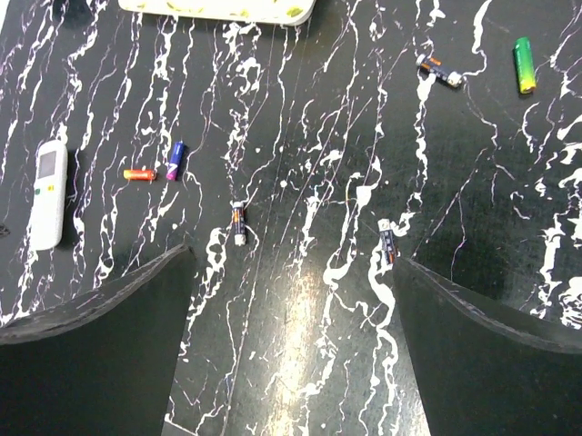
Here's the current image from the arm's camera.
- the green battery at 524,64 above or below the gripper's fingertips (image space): above
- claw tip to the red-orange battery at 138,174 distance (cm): 33.0
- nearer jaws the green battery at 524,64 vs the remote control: green battery
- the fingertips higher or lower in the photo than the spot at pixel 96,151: lower
